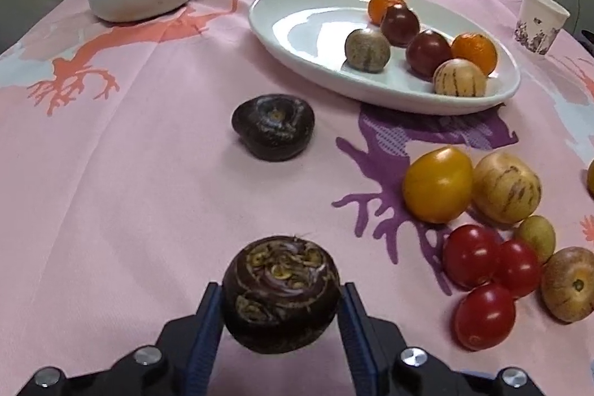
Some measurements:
How far from the camera would you say the paper cup is?
Answer: 11.6 inches
0.7 inches wide hole, the dark fruit seen at (280, 286) pass or not
Answer: Nope
What's the 3D distance the white plate seen at (302, 23) to the paper cup seen at (541, 18)?
Answer: 12.2 inches
What's nearer the camera in this picture, the dark fruit seen at (280, 286) or the white plate?
Answer: The dark fruit
